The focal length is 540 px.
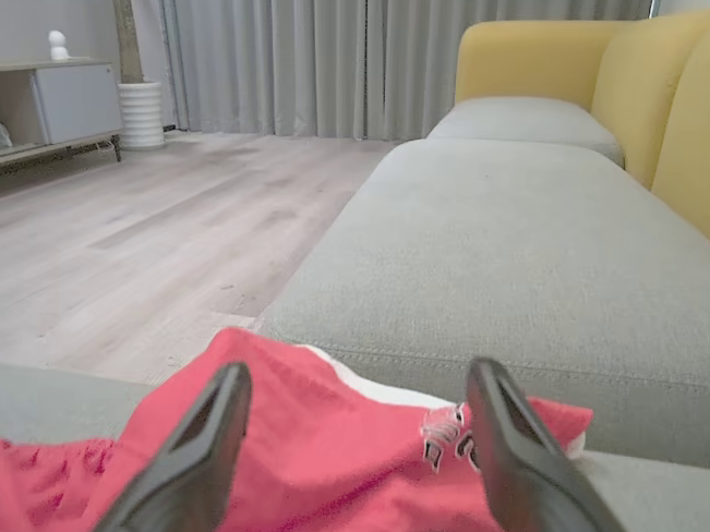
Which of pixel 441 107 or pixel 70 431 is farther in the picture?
pixel 441 107

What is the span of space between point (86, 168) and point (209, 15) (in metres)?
1.476

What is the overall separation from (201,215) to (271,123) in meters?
1.953

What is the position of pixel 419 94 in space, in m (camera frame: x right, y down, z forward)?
(0.404, -1.071, 3.539)

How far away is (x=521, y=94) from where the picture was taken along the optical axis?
2.598 m

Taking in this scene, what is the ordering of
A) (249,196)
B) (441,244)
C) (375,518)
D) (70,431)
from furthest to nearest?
(249,196) > (441,244) > (70,431) > (375,518)

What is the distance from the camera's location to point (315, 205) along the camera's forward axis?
2.169m

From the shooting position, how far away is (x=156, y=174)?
2689 millimetres

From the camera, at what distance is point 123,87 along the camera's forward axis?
307.8 cm

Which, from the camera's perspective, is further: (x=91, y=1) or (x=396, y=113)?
(x=396, y=113)

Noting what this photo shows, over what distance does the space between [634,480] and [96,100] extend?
9.747 feet

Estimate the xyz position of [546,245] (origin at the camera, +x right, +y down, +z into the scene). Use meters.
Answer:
(0.224, -0.023, 0.636)

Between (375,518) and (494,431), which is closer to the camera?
(494,431)

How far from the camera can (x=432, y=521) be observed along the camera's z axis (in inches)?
8.29

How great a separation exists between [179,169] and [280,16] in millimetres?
1400

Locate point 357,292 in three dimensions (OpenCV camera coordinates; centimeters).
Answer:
(0.2, 2.8, 54.8)

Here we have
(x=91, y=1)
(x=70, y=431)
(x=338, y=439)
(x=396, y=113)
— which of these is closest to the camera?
(x=338, y=439)

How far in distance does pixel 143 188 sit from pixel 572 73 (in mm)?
1953

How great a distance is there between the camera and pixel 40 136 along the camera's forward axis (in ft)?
8.072

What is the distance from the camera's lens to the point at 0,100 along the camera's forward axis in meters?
2.437

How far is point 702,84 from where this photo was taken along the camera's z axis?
1.111 meters

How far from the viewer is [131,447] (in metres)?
0.216

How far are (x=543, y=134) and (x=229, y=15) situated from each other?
2731 mm
